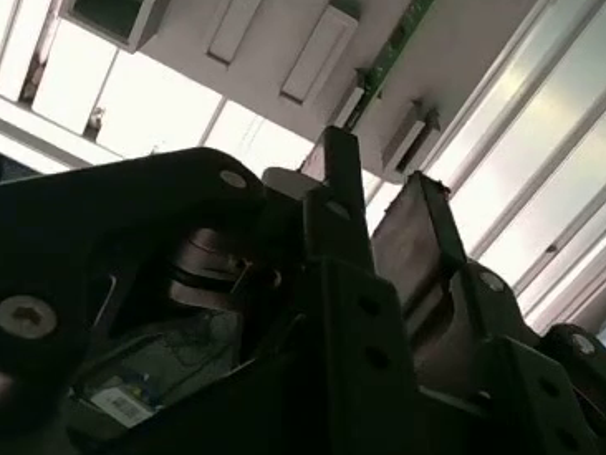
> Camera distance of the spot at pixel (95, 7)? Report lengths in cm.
Roughly 31.8 cm.
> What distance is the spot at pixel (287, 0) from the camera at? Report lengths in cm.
Depth: 32.8 cm.
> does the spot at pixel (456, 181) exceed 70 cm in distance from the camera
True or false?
false
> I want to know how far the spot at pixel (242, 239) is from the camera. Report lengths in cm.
About 11.2 cm.
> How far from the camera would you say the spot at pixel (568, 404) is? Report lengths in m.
Its depth is about 0.091 m.
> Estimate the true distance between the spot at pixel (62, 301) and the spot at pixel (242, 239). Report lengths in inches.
Estimated: 1.5 in.
